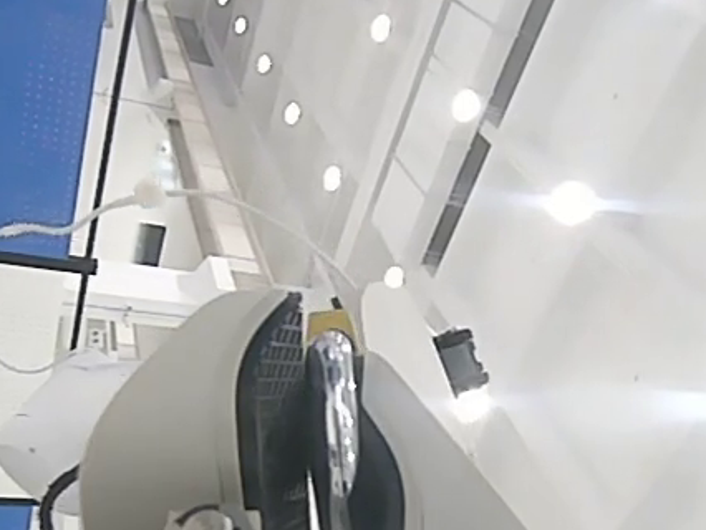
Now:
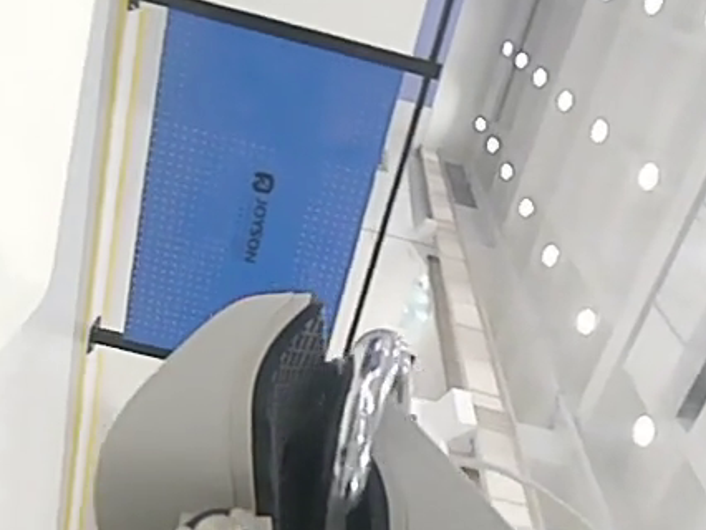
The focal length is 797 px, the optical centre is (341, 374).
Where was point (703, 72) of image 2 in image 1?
out of view
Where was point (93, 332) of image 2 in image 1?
out of view
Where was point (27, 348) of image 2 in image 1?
out of view
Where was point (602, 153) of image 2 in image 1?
[334, 4]
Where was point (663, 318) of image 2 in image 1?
[403, 170]
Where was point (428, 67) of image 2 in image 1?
out of view
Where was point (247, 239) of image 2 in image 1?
out of view
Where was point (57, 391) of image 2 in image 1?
out of view
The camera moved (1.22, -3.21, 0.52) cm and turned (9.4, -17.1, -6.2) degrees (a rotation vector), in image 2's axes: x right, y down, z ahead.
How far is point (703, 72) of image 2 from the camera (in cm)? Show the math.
Match in image 1: out of view, so can't triangulate
Depth ≈ 1036.8 cm
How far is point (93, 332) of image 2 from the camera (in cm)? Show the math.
Match in image 1: out of view, so can't triangulate
Depth ≈ 381.6 cm
